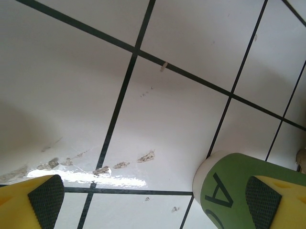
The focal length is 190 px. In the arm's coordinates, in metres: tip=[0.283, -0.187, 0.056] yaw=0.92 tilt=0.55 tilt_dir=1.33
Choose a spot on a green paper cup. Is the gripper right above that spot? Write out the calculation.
Green paper cup: at (229, 191)
Going straight down, the gripper lands at: (121, 148)
Gap right in the picture: about 0.064 m
Gap up in the picture: about -0.030 m
Picture right, in the arm's axes = (cos(yaw), sin(yaw)) = (cos(0.92), sin(0.92)) = (0.606, 0.796)
Picture up, in the arm's axes = (-sin(yaw), cos(yaw)) = (-0.796, 0.606)
Move = gap right * picture right + gap up * picture up = 0.064 * (0.606, 0.796) + (-0.030) * (-0.796, 0.606) = (0.063, 0.033) m
Target = tip + move = (0.283, -0.187) + (0.063, 0.033) = (0.346, -0.154) m
Distance to move = sqrt(0.063^2 + 0.033^2) = 0.071 m
Lined up (within 0.02 m)? 0.071 >= 0.02, so no
